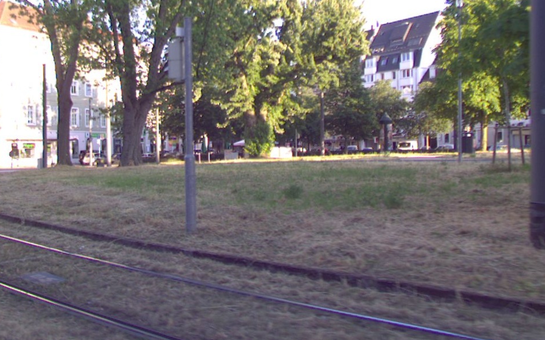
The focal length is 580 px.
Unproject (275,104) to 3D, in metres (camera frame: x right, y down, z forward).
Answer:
(0.14, -5.94, 53.85)

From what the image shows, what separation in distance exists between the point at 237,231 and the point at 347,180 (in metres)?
7.42

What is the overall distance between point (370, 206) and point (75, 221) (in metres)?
5.30

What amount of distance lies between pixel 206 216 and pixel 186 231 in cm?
111

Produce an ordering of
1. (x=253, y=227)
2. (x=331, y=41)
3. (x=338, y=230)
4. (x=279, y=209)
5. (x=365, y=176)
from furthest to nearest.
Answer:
(x=331, y=41)
(x=365, y=176)
(x=279, y=209)
(x=253, y=227)
(x=338, y=230)

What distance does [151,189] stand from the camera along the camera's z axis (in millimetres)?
15526

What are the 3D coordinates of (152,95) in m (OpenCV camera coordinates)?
(-5.49, -3.30, 25.80)

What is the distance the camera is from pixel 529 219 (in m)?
8.34

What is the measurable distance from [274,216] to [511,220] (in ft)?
11.5

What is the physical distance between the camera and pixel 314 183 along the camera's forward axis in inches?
602

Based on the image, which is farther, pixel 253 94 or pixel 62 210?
pixel 253 94

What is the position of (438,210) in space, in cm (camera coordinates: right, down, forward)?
(259, 61, 945)

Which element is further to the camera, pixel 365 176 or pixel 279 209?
pixel 365 176

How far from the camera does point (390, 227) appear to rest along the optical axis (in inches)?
314

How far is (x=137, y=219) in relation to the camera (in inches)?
387

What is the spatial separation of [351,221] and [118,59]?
62.1 ft

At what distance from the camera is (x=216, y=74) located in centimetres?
2517

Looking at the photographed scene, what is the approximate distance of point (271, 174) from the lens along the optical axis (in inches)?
722

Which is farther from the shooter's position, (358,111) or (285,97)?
(358,111)

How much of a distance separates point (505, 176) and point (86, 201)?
9.76 m

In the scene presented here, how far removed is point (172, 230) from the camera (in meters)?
8.69

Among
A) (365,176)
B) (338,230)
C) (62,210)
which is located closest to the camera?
(338,230)

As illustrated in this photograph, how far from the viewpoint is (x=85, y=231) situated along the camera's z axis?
30.7 feet
